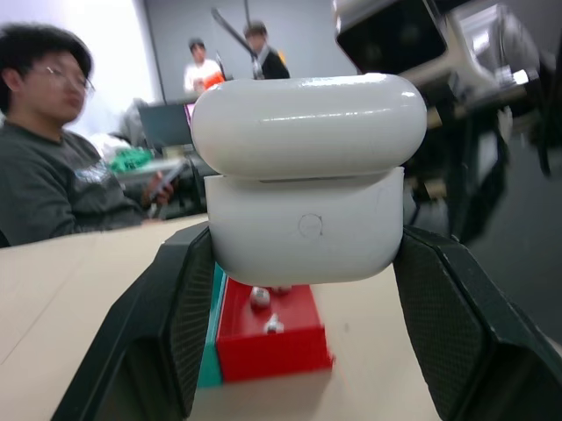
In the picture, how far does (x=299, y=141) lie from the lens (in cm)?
7.6

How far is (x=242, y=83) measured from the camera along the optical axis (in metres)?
0.082

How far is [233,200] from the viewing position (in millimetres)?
88

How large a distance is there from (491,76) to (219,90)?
0.135 metres

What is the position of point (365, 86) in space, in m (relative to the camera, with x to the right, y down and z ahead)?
(0.020, -0.029, 0.079)

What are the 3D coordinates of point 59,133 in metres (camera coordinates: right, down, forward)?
(-0.571, -0.206, 0.889)

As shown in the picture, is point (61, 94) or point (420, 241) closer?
point (420, 241)

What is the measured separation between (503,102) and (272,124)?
0.134 metres

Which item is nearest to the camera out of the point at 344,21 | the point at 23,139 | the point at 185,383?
the point at 185,383

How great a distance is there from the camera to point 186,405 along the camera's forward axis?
0.068m

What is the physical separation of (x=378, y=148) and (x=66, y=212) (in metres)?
0.878

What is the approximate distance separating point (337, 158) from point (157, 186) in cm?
108.6

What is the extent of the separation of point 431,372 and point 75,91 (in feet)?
3.328

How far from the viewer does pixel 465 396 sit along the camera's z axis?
62 millimetres

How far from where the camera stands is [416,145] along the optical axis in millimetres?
80

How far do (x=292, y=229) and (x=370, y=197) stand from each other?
0.020 m

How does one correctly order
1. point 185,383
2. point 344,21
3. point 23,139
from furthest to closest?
point 23,139 → point 344,21 → point 185,383

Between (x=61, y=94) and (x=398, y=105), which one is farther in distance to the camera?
(x=61, y=94)

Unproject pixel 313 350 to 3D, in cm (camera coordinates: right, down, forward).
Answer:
(2.2, 9.1, 22.8)

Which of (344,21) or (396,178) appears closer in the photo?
(396,178)

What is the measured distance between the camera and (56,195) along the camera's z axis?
2.575 feet

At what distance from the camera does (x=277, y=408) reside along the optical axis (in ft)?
0.720

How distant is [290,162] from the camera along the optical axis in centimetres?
7.9
